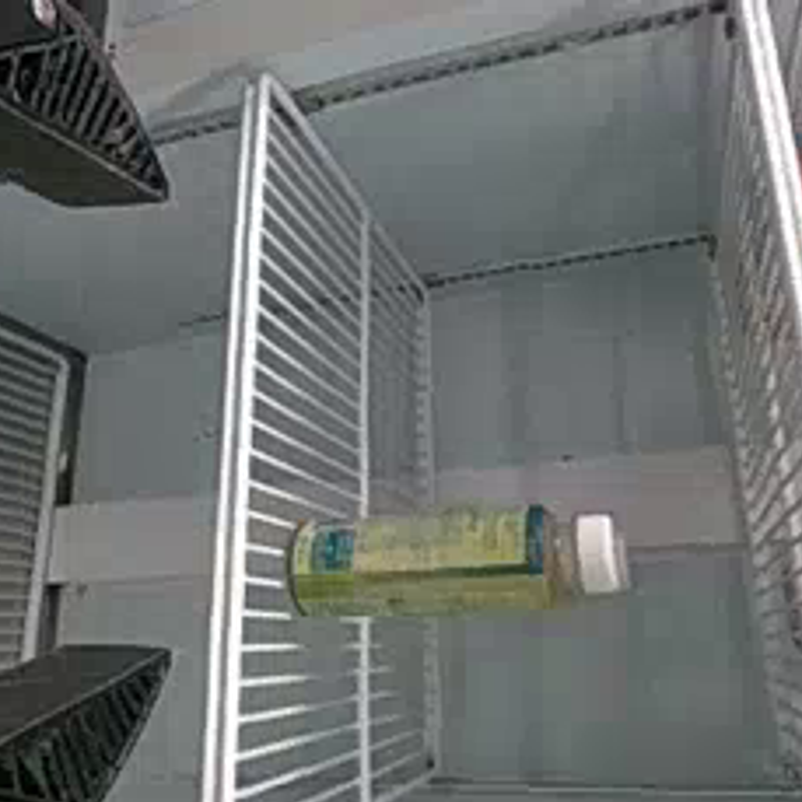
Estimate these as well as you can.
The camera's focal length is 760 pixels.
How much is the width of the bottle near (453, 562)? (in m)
0.056 meters
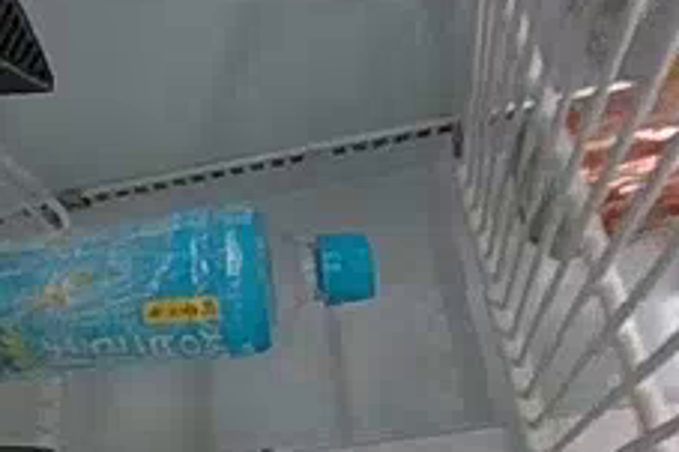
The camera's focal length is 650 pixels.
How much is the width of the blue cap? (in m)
0.023 meters
